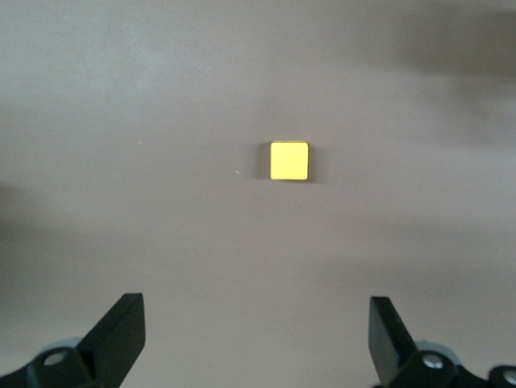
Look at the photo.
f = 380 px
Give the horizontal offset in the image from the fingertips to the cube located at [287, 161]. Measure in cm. The sideways correction needed to align the end effector with the cube located at [287, 161] is 1.7 centimetres right.
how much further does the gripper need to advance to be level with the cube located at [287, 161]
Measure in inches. The along-axis distance from the fingertips to the cube located at [287, 161] works out to 14.1 inches.
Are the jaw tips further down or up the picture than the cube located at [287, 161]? The jaw tips are further down in the picture.
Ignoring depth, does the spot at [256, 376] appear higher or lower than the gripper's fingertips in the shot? The spot at [256, 376] is lower in the shot.
